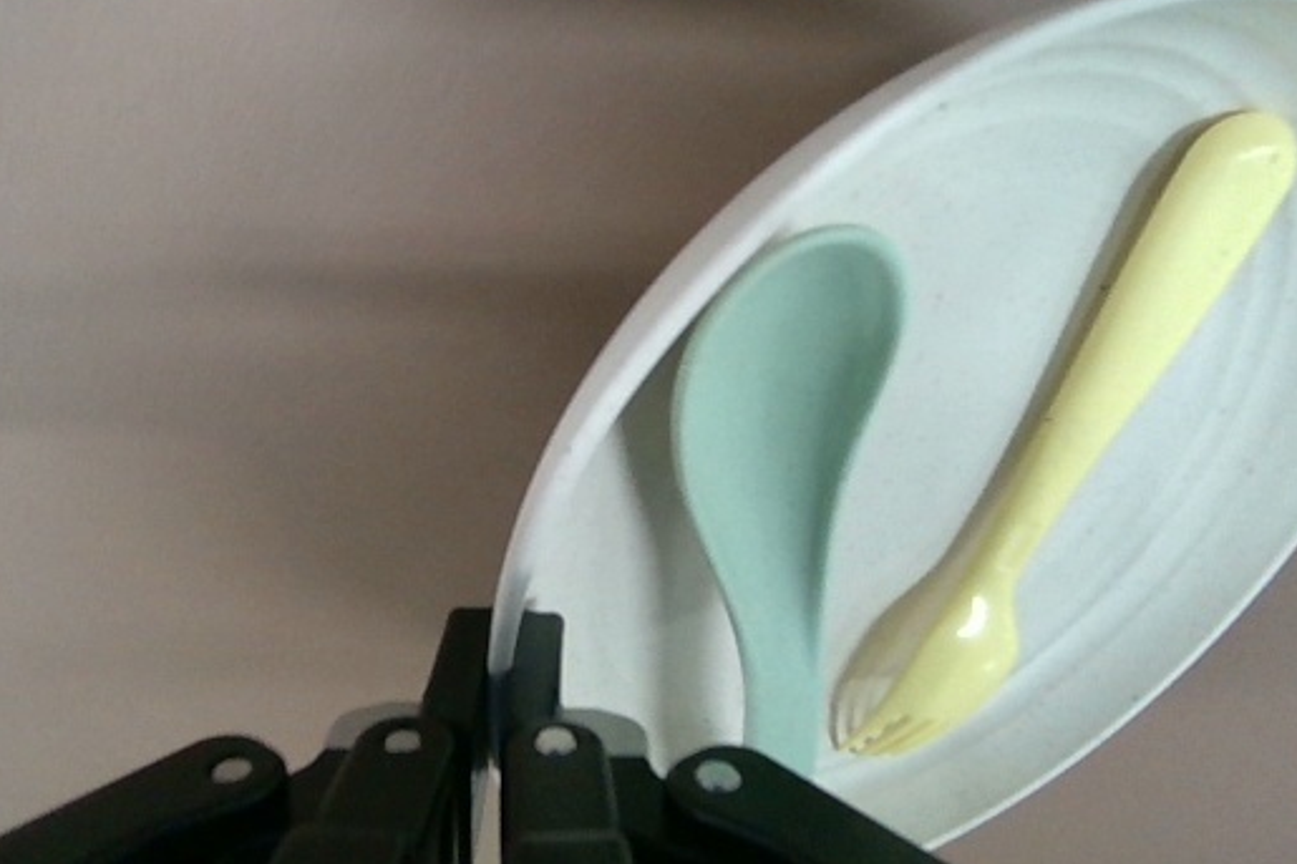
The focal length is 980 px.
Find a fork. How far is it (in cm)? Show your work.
Location: (940, 651)
Endpoints: (872, 753), (1286, 127)
Apparent span = sqrt((1286 - 872)^2 + (753 - 127)^2) = 751 px
Real span ≈ 13.4 cm
Distance from the camera = focal length * real span / apparent span = 980 * 13.4 / 751 = 17.5 cm
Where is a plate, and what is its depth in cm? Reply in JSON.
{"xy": [1001, 159], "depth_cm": 14.1}
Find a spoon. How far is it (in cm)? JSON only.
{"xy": [784, 363], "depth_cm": 13.9}
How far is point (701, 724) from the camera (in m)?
0.180
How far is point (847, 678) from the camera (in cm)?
18.9
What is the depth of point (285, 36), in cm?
20.6
